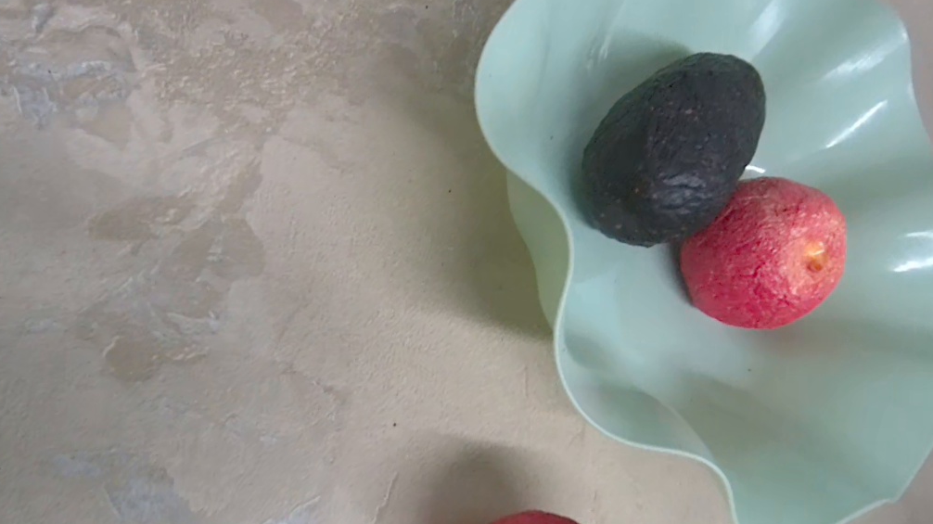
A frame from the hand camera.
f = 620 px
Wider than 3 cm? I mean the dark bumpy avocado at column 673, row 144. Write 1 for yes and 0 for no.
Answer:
1
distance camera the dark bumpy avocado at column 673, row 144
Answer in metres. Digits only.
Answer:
0.218
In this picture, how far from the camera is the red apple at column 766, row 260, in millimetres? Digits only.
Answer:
234
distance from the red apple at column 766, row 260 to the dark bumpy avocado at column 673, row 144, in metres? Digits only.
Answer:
0.057
